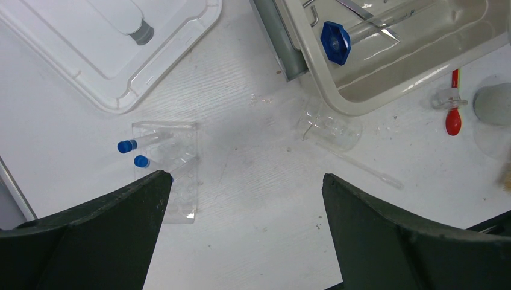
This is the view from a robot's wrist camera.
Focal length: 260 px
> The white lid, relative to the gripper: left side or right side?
left
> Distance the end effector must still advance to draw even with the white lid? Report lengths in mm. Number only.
238
